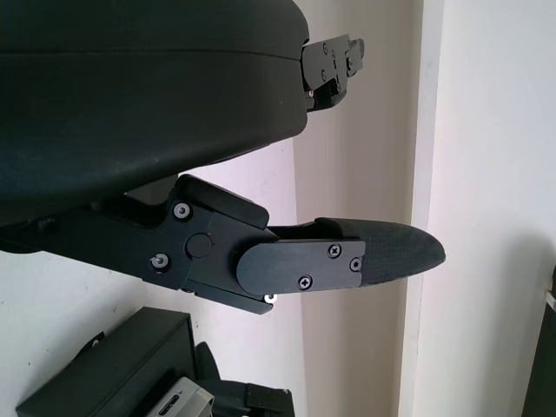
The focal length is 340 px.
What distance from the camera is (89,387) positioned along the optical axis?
0.14 metres

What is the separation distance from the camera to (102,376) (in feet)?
0.47

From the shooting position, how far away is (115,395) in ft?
0.45

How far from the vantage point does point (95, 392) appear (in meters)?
0.14

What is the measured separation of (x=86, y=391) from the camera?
13.6cm
